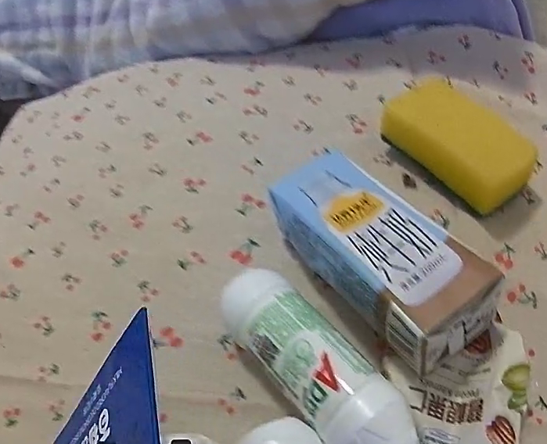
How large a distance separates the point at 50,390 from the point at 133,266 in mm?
88

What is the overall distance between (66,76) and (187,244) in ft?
1.286

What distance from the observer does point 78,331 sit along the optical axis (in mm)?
249

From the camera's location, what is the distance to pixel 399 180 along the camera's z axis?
0.964ft

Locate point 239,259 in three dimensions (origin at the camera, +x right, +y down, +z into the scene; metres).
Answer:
(-0.019, 0.021, 0.269)

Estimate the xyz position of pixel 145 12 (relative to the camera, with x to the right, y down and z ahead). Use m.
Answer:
(-0.109, -0.210, 0.430)

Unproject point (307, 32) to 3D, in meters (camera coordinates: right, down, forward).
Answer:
(0.037, -0.161, 0.390)

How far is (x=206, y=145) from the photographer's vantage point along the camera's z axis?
1.104ft

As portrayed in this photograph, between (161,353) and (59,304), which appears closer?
(161,353)

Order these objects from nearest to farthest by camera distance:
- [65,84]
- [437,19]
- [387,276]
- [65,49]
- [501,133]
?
[387,276], [501,133], [437,19], [65,49], [65,84]

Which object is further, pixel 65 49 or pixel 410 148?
pixel 65 49

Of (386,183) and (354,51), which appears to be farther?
(354,51)

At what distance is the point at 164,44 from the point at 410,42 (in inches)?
8.64

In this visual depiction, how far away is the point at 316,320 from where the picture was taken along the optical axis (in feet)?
0.654

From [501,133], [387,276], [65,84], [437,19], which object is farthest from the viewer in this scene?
[65,84]

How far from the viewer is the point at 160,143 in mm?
347

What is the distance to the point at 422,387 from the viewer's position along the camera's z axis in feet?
0.640

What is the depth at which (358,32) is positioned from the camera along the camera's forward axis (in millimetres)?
397

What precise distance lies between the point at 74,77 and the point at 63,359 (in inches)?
16.46

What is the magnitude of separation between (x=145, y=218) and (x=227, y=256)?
0.064m

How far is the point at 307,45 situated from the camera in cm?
40.6

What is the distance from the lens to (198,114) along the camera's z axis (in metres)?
0.363

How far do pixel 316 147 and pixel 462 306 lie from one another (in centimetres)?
16.9
